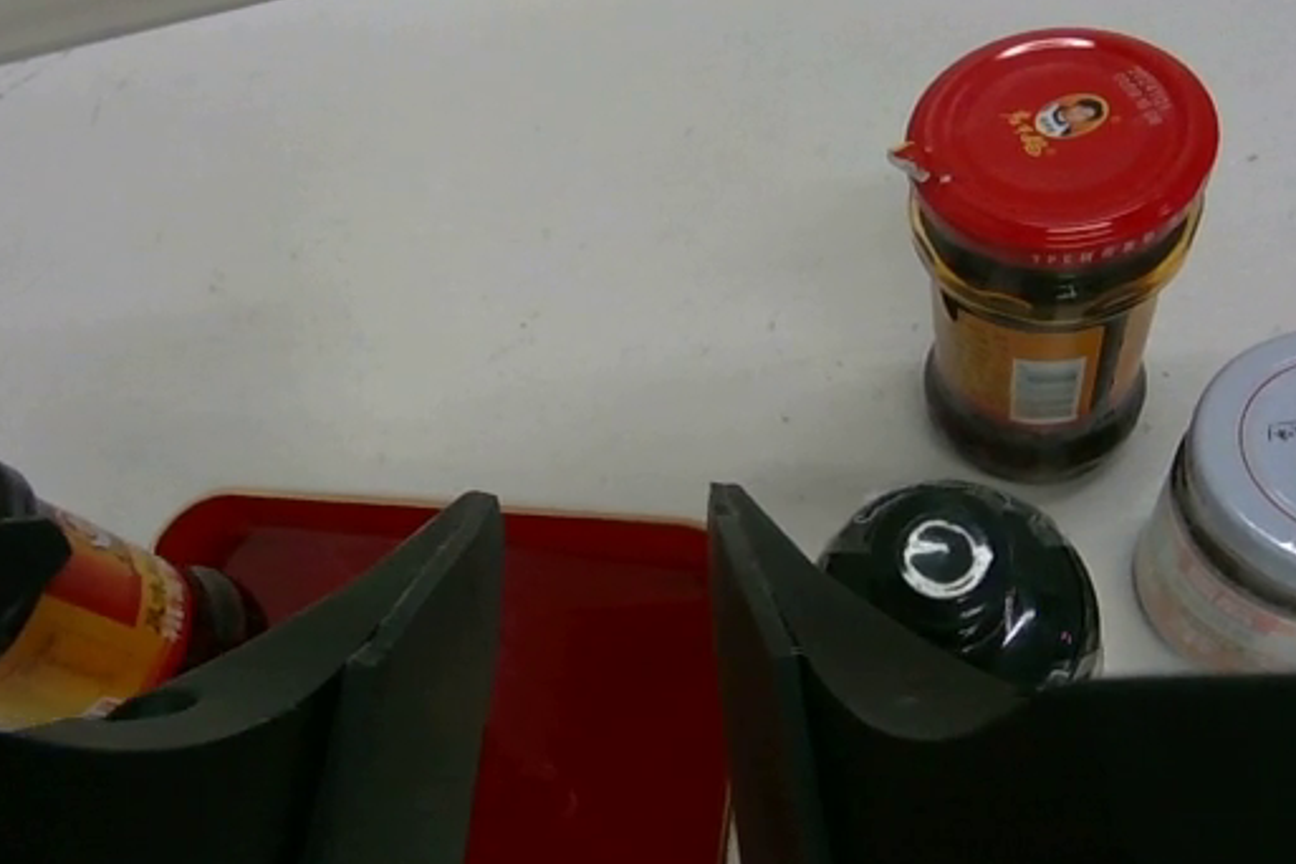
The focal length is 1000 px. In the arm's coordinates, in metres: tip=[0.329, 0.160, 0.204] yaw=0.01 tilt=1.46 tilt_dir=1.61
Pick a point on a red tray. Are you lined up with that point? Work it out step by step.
Red tray: pixel (600, 797)
Spot straight below the gripper: (802, 767)
Gap right in the image: about -0.063 m
Gap up in the image: about -0.004 m
Image right, in the arm's axes = (cos(yaw), sin(yaw)) = (cos(0.01), sin(0.01)) = (1.000, 0.010)
Image up, in the arm's axes = (-sin(yaw), cos(yaw)) = (-0.010, 1.000)
Move = gap right * image right + gap up * image up = -0.063 * (1.000, 0.010) + (-0.004) * (-0.010, 1.000) = (-0.063, -0.005) m
Goal = tip + move = (0.329, 0.160) + (-0.063, -0.005) = (0.266, 0.155) m
Distance to move = sqrt((-0.063)^2 + (-0.005)^2) = 0.063 m
Lined up (within 0.02 m)? 0.063 >= 0.02, so no
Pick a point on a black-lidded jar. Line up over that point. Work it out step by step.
Black-lidded jar: pixel (961, 562)
Spot straight below the gripper: (802, 767)
Gap right in the image: about 0.051 m
Gap up in the image: about 0.006 m
Image right, in the arm's axes = (cos(yaw), sin(yaw)) = (cos(0.01), sin(0.01)) = (1.000, 0.010)
Image up, in the arm's axes = (-sin(yaw), cos(yaw)) = (-0.010, 1.000)
Move = gap right * image right + gap up * image up = 0.051 * (1.000, 0.010) + 0.006 * (-0.010, 1.000) = (0.051, 0.007) m
Goal = tip + move = (0.329, 0.160) + (0.051, 0.007) = (0.380, 0.167) m
Distance to move = sqrt(0.051^2 + 0.007^2) = 0.051 m
Lined up already (within 0.02 m)? 0.051 >= 0.02, so no
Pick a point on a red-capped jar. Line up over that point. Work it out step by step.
Red-capped jar: pixel (1054, 152)
Spot straight below the gripper: (802, 767)
Gap right in the image: about 0.088 m
Gap up in the image: about 0.094 m
Image right, in the arm's axes = (cos(yaw), sin(yaw)) = (cos(0.01), sin(0.01)) = (1.000, 0.010)
Image up, in the arm's axes = (-sin(yaw), cos(yaw)) = (-0.010, 1.000)
Move = gap right * image right + gap up * image up = 0.088 * (1.000, 0.010) + 0.094 * (-0.010, 1.000) = (0.087, 0.095) m
Goal = tip + move = (0.329, 0.160) + (0.087, 0.095) = (0.416, 0.255) m
Distance to move = sqrt(0.087^2 + 0.095^2) = 0.129 m
Lined up already (within 0.02 m)? 0.129 >= 0.02, so no
